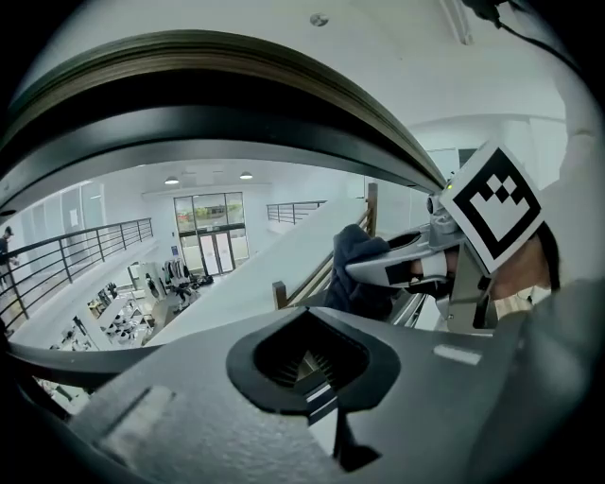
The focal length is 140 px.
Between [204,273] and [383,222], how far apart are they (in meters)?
8.419

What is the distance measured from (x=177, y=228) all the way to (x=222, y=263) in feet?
9.479

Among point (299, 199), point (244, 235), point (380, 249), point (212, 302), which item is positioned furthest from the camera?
point (244, 235)

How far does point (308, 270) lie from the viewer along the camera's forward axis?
200.5cm

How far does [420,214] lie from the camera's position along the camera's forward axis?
3214 mm

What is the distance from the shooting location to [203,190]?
5.816 meters

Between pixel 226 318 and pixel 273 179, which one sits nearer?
pixel 226 318

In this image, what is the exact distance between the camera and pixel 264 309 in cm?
172.6

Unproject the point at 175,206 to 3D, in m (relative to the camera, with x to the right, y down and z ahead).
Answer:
(-6.063, -1.553, 5.240)

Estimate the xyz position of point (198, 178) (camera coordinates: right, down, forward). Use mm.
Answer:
(-3861, -2219, 4213)

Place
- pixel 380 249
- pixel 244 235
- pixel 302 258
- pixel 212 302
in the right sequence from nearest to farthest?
1. pixel 380 249
2. pixel 212 302
3. pixel 302 258
4. pixel 244 235

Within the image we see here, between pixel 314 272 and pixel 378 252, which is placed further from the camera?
pixel 314 272

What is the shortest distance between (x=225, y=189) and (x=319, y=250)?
6.515 meters

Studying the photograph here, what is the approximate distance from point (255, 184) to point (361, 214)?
20.722 feet

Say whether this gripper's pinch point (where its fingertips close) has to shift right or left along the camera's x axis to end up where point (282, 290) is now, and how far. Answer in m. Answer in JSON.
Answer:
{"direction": "left", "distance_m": 0.298}

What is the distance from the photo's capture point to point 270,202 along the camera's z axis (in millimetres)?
7284

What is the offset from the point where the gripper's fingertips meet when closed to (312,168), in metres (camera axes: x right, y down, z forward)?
(0.197, -2.185, 3.922)

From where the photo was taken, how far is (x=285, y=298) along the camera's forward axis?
1752mm

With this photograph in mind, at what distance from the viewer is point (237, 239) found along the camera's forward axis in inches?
286.83

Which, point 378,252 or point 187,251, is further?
point 187,251

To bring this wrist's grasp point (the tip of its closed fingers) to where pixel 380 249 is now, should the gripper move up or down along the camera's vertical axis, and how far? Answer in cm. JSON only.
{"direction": "up", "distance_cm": 4.3}

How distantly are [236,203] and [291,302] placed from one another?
663.6 cm

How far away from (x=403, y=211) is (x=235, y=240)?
7.511m

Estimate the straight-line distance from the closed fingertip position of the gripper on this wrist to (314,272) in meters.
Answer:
1.971

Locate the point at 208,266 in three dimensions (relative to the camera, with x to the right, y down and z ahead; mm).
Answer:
(-5077, 1379, 6611)

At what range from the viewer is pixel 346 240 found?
0.538ft

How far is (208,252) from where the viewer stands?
6525mm
